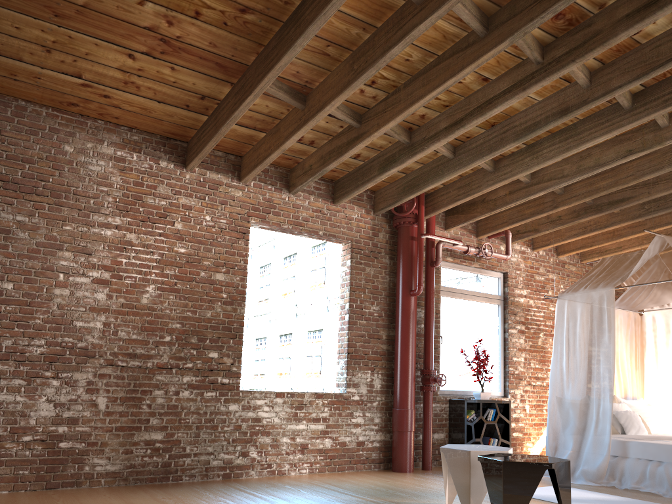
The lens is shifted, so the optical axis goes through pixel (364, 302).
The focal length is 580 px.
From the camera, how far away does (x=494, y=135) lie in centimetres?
557

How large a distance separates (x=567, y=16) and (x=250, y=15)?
7.31ft

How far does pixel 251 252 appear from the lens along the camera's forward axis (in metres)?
37.7

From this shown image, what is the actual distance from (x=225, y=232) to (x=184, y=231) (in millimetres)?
426

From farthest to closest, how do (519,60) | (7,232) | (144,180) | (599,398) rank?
(599,398)
(144,180)
(7,232)
(519,60)

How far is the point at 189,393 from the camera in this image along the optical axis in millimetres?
5673

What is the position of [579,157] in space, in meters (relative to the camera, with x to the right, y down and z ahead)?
(2.27, -1.53, 6.13)

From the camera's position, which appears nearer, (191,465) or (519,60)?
(519,60)

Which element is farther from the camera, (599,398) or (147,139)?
(599,398)

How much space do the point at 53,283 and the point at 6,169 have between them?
105 centimetres

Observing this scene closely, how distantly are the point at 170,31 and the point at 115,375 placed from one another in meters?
2.99

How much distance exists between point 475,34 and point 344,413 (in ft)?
13.7

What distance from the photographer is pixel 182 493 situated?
196 inches

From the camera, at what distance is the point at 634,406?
7299mm

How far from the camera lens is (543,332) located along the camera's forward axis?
872 centimetres

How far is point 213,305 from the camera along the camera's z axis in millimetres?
5911

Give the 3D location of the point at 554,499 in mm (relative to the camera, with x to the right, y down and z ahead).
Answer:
(1692, 1752, 5148)

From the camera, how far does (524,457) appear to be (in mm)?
4017

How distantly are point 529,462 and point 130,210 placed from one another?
4242 mm

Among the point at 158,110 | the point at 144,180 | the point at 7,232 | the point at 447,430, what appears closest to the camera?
the point at 7,232

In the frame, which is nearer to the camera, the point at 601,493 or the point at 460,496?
the point at 460,496

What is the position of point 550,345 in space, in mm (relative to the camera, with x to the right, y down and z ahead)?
(2815, 659, 8778)

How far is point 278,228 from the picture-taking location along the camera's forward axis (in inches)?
256
